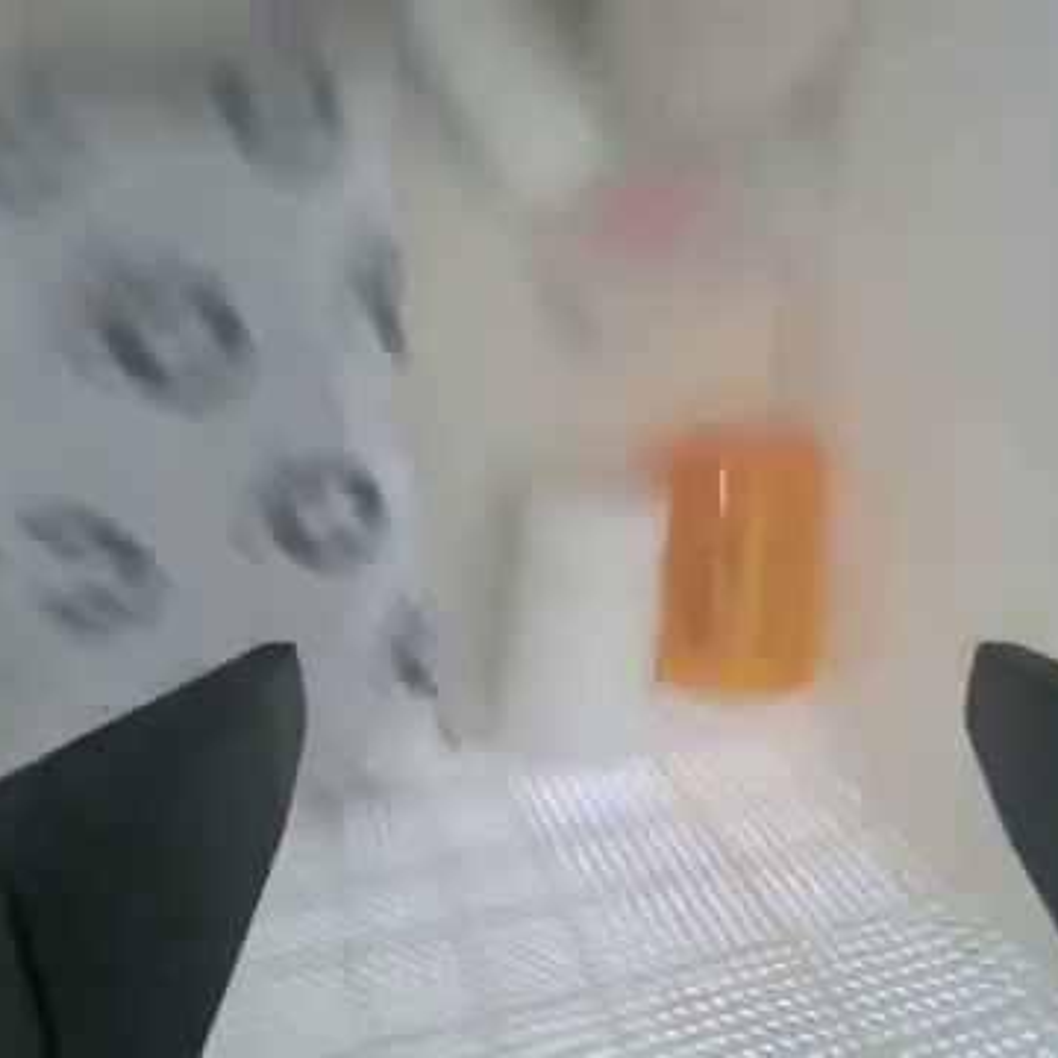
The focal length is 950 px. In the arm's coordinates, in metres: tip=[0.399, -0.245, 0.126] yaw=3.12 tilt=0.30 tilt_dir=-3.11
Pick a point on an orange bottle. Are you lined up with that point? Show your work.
Orange bottle: pixel (745, 592)
Spot straight below the gripper: (418, 431)
Gap right in the picture ≈ 0.074 m
Gap up in the picture ≈ -0.039 m
Picture right, in the arm's axes = (cos(yaw), sin(yaw)) = (cos(3.12), sin(3.12)) = (-1.000, 0.022)
Picture up, in the arm's axes = (-sin(yaw), cos(yaw)) = (-0.022, -1.000)
Move = gap right × picture right + gap up × picture up = 0.074 × (-1.000, 0.022) + (-0.039) × (-0.022, -1.000) = (-0.073, 0.041) m
New position = tip + move = (0.399, -0.245) + (-0.073, 0.041) = (0.326, -0.204) m
Distance to move = √((-0.073)² + 0.041²) = 0.084 m
Lined up (within 0.02 m)? 0.084 ≥ 0.02, so no
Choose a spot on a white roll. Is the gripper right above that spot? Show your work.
White roll: pixel (586, 586)
Spot straight below the gripper: (418, 431)
Gap right in the picture ≈ 0.037 m
Gap up in the picture ≈ -0.038 m
Picture right, in the arm's axes = (cos(yaw), sin(yaw)) = (cos(3.12), sin(3.12)) = (-1.000, 0.022)
Picture up, in the arm's axes = (-sin(yaw), cos(yaw)) = (-0.022, -1.000)
Move = gap right × picture right + gap up × picture up = 0.037 × (-1.000, 0.022) + (-0.038) × (-0.022, -1.000) = (-0.036, 0.039) m
New position = tip + move = (0.399, -0.245) + (-0.036, 0.039) = (0.363, -0.206) m
Distance to move = √((-0.036)² + 0.039²) = 0.053 m
Lined up (within 0.02 m)? 0.053 ≥ 0.02, so no
